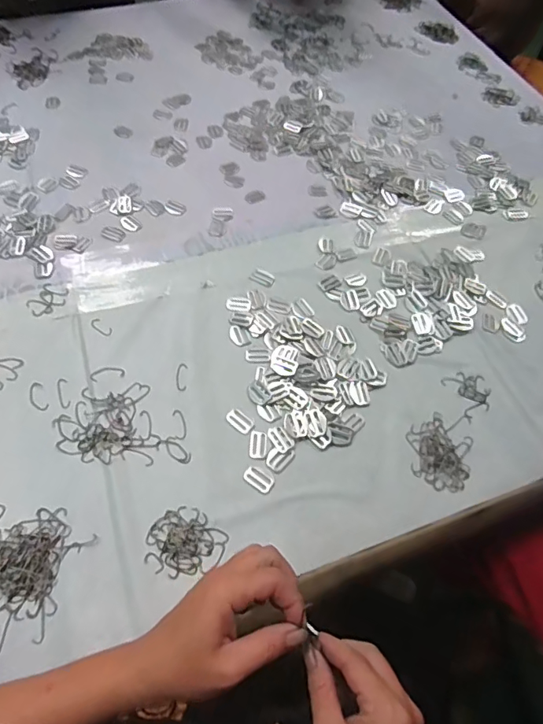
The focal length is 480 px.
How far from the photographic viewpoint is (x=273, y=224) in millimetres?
744

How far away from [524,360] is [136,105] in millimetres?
814

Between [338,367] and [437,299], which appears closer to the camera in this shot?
[338,367]

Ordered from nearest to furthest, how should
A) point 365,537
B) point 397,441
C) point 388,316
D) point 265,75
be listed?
point 365,537 → point 397,441 → point 388,316 → point 265,75

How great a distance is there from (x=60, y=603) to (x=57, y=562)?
37 mm

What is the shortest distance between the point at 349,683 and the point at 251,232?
1.936ft

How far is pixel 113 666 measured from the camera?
0.31 metres

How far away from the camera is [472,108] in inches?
37.14

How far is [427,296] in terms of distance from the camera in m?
0.67

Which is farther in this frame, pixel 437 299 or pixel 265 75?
pixel 265 75

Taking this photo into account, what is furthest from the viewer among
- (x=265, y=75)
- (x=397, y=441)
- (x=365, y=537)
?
(x=265, y=75)

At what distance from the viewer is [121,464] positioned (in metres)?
0.53

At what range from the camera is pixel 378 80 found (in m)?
0.98

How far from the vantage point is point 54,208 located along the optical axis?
0.74m

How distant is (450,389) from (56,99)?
0.88 metres

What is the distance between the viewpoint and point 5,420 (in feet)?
1.79

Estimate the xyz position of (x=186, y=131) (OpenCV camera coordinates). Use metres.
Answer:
(-0.154, -0.417, 0.861)

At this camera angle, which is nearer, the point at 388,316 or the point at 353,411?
the point at 353,411

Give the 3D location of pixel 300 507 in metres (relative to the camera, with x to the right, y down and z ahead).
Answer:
(0.031, 0.157, 0.513)

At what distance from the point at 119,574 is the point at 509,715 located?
1099 millimetres

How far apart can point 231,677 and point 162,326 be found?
1.388ft

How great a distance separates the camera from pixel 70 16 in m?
1.11

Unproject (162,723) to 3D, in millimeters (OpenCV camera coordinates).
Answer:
(-86, 284, 375)
